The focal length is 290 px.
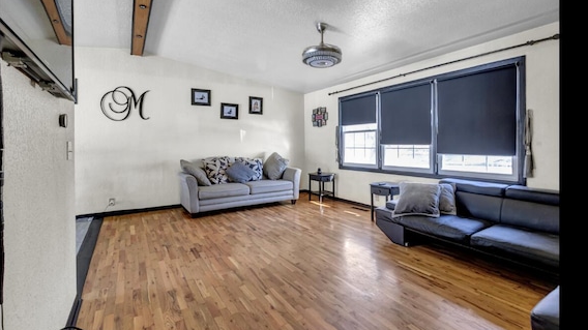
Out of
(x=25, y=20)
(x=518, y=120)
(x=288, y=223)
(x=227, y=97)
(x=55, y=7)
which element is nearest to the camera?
(x=25, y=20)

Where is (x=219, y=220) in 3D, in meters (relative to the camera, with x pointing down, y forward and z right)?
(0.86, 4.32, -1.14)

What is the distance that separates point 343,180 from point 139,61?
426 centimetres

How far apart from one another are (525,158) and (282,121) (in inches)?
170

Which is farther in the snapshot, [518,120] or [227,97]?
[227,97]

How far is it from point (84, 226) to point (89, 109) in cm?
184

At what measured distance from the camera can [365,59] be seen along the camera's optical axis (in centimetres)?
439

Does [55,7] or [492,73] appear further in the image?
[492,73]

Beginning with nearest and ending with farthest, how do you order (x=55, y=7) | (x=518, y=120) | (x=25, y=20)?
(x=25, y=20), (x=55, y=7), (x=518, y=120)

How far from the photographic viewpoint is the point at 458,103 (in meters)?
3.86

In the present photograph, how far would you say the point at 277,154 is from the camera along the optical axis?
19.7 feet

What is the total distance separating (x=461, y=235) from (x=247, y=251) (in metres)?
2.11

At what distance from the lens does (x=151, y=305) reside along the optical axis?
201cm

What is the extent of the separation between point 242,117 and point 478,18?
4.12 m

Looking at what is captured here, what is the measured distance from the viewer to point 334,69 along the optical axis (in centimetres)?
501

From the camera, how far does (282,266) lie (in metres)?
2.71

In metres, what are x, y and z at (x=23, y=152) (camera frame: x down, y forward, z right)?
(-0.05, 1.01, -1.00)

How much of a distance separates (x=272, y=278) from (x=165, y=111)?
3857 mm

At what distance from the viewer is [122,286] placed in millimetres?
2282

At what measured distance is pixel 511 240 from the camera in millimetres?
2482

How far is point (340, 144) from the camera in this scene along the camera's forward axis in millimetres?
5807

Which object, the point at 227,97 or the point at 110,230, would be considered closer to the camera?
the point at 110,230

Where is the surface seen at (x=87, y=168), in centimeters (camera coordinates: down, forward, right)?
(5, 442, -331)
